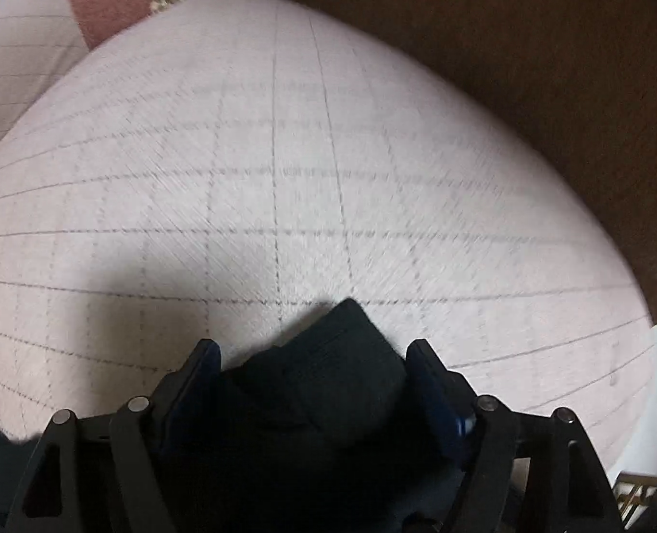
How much distance separates the camera from point (x=191, y=299) in m? Round it.
Answer:
Roughly 0.12 metres.
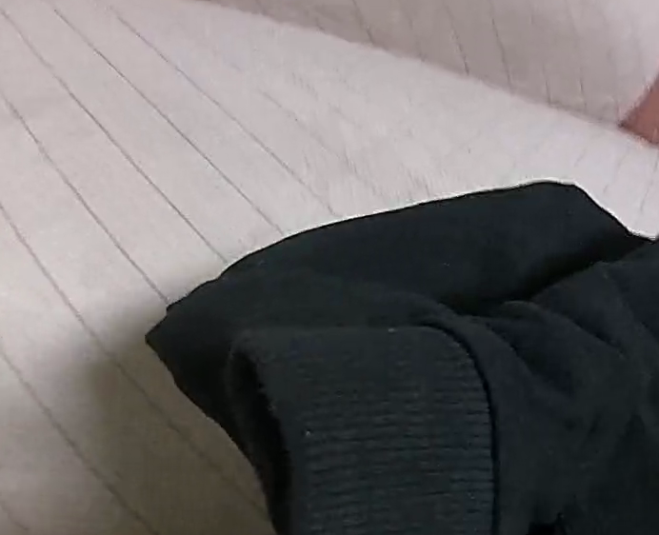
How much distance separates the camera from point (x=423, y=470) in m? Round it.
Answer:
Roughly 0.09 metres.
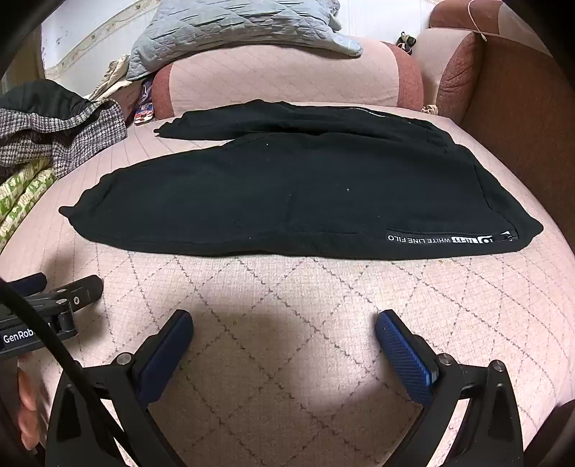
How much distance separates the camera from point (x=294, y=309) in m? Round it.
Answer:
Roughly 0.11 metres.
